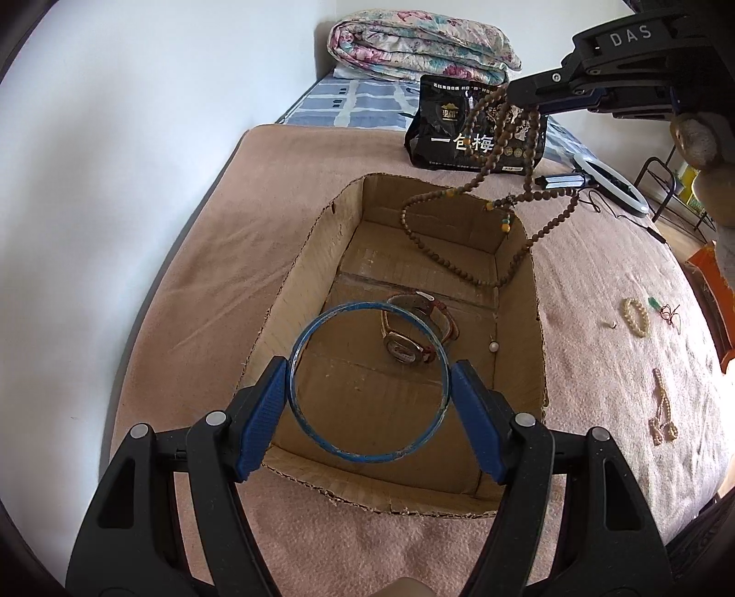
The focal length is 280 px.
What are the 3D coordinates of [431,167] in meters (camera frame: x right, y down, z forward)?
(0.097, -0.189, 0.406)

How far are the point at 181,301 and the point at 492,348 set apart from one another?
0.953ft

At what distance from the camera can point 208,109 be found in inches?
11.77

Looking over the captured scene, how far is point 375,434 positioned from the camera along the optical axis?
180 mm

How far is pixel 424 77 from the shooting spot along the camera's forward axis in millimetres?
303

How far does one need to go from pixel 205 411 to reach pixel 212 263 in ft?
0.51

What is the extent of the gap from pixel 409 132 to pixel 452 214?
0.708 feet

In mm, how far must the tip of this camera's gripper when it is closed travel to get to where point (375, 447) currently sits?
86

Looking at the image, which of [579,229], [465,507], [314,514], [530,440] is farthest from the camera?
[579,229]

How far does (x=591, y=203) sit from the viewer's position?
0.40m

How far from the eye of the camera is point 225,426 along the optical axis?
6.8cm

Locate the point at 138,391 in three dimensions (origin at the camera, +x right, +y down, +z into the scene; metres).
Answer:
(-0.202, 0.089, 0.177)

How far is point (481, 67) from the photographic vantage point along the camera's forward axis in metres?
0.78

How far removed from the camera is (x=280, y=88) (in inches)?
21.28

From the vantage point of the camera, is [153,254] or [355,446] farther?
[153,254]

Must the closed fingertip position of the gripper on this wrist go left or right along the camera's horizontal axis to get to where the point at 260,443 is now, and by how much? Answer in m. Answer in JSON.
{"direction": "left", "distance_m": 0.034}

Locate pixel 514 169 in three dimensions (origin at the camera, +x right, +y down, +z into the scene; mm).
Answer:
(252, -207, 413)

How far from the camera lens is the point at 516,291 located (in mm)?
220

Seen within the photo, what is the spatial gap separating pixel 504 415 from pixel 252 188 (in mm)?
380

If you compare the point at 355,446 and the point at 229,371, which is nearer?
the point at 355,446

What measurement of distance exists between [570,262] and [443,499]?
32.1cm

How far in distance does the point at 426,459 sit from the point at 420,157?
15.56 inches

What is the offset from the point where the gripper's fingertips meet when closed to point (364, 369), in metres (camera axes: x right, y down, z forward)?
(-0.003, 0.026, 0.078)

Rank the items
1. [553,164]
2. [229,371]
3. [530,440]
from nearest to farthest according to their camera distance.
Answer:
1. [530,440]
2. [229,371]
3. [553,164]

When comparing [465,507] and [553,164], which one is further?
[553,164]

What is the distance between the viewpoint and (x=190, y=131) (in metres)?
0.28

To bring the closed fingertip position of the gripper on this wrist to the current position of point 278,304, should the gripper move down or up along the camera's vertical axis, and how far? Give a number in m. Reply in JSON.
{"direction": "up", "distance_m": 0.025}
